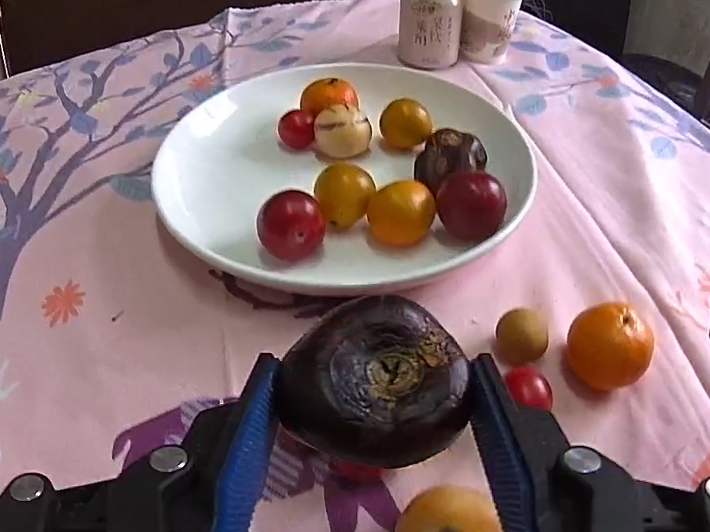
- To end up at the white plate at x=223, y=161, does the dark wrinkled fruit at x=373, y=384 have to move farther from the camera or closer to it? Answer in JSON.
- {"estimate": "farther"}
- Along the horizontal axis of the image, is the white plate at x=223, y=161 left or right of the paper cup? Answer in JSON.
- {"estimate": "left"}
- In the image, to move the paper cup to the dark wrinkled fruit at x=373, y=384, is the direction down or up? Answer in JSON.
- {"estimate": "down"}
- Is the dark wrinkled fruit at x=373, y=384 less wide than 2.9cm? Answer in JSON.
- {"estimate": false}
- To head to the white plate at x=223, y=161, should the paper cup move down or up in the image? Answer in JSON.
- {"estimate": "down"}
